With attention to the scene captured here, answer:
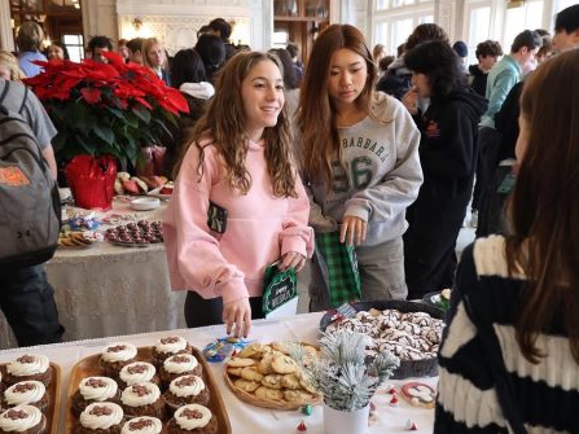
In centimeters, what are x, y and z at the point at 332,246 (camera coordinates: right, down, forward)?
(15, 10, 199)

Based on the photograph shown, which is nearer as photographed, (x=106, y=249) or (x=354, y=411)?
(x=354, y=411)

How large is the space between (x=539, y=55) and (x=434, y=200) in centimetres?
312

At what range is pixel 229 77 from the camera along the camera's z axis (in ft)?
5.50

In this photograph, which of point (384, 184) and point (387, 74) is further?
point (387, 74)

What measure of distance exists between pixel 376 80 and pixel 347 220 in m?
0.52

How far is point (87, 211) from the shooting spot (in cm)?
259

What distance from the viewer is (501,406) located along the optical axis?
82 centimetres

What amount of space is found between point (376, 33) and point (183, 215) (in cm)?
1425

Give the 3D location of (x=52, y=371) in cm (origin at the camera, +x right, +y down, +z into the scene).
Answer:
(-55, 36, 131)

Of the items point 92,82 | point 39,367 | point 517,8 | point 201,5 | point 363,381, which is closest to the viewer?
point 363,381

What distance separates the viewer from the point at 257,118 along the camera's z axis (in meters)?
1.66

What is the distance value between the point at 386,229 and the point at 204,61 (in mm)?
2525

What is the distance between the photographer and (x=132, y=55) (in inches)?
223

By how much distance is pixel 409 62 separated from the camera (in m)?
2.81

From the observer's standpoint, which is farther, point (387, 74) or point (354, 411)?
point (387, 74)

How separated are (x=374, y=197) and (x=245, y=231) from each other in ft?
1.70

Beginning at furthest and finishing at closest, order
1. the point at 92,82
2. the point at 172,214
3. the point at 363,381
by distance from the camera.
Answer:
1. the point at 92,82
2. the point at 172,214
3. the point at 363,381

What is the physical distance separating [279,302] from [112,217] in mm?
1203

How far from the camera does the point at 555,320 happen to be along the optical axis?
776 millimetres

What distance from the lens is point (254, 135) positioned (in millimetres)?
1730

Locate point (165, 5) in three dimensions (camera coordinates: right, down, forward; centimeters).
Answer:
(-279, -473, 1296)

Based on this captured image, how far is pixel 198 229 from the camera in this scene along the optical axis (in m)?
1.56
